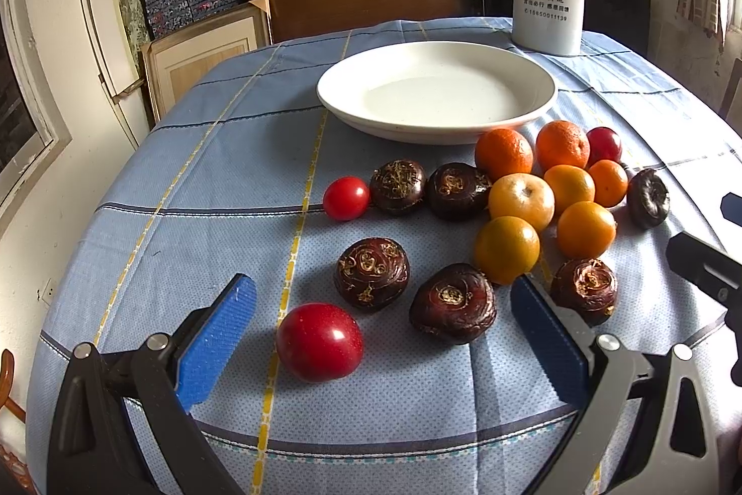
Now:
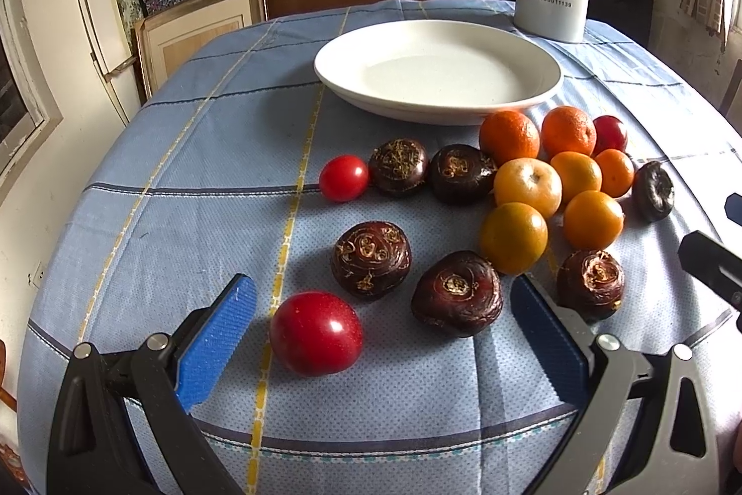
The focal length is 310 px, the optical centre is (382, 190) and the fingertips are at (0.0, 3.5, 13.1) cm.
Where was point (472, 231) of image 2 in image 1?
[467, 244]
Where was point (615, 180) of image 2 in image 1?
[608, 190]
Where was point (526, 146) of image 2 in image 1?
[519, 162]
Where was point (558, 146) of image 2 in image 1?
[551, 160]
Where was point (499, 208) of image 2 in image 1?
[492, 222]
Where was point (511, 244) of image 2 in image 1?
[503, 255]
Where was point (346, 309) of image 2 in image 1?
[347, 318]
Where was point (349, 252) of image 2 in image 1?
[350, 266]
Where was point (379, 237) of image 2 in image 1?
[379, 252]
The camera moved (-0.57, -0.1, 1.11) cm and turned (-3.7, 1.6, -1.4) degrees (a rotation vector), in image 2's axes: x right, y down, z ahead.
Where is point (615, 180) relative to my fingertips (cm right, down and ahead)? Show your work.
Match in image 1: (608, 190)
Lens distortion: too large to triangulate
Estimated depth ≈ 16.9 cm
Right of the camera ≈ 16.0 cm
Down from the camera ≈ -0.7 cm
From the fingertips = (right, down, depth) − fingertips = (16.0, -0.7, 16.9) − (0.0, 3.5, 13.1) = (16.0, -4.2, 3.8) cm
Between the fingers? no
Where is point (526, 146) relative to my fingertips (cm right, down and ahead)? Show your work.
Match in image 1: (519, 162)
Lens distortion: too large to triangulate
Estimated depth ≈ 18.2 cm
Right of the camera ≈ 9.2 cm
Down from the camera ≈ -2.8 cm
From the fingertips = (right, down, depth) − fingertips = (9.2, -2.8, 18.2) − (0.0, 3.5, 13.1) = (9.2, -6.3, 5.1) cm
Between the fingers? no
